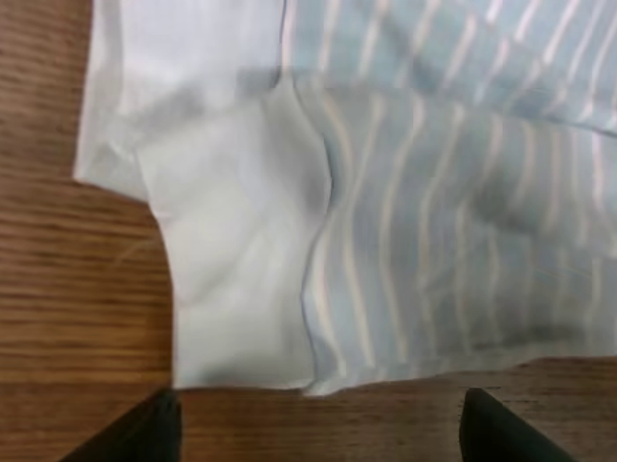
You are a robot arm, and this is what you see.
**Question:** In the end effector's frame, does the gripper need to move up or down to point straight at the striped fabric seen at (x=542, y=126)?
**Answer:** It's up in the gripper's frame.

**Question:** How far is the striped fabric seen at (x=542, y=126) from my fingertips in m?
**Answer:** 0.103 m, roughly.

